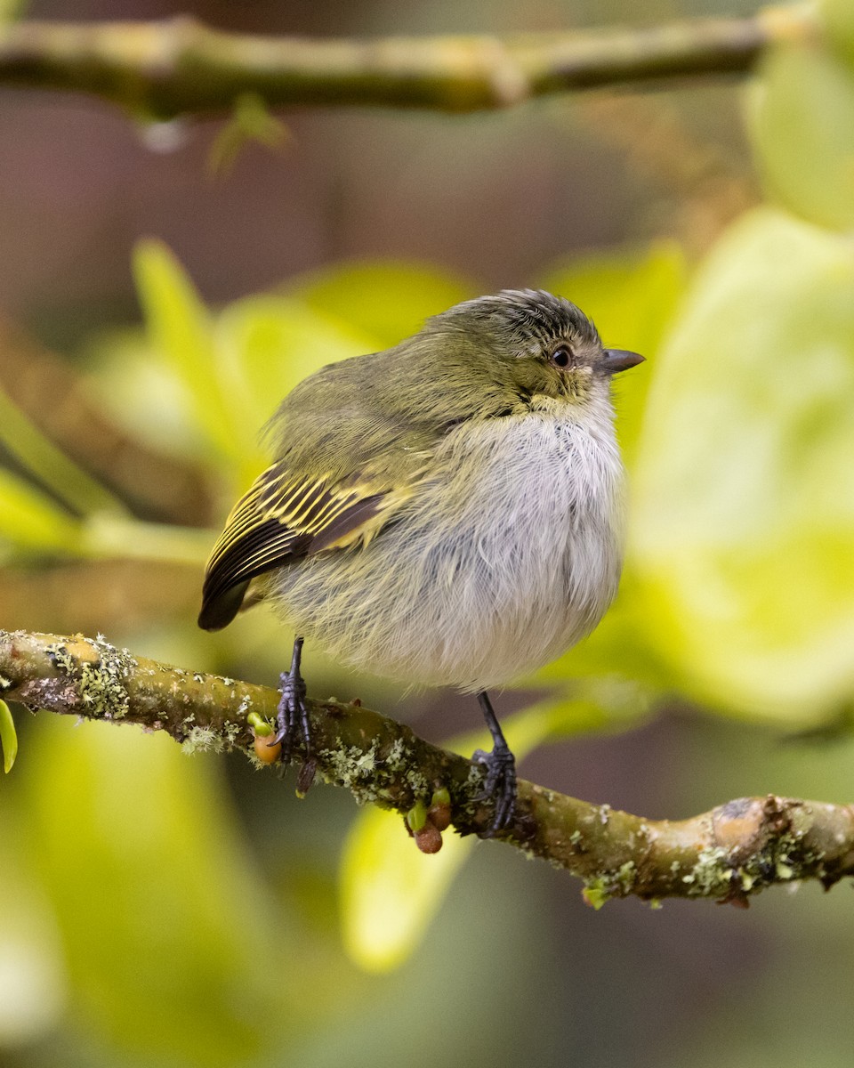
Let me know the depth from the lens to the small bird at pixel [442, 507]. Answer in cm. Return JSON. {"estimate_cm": 29}
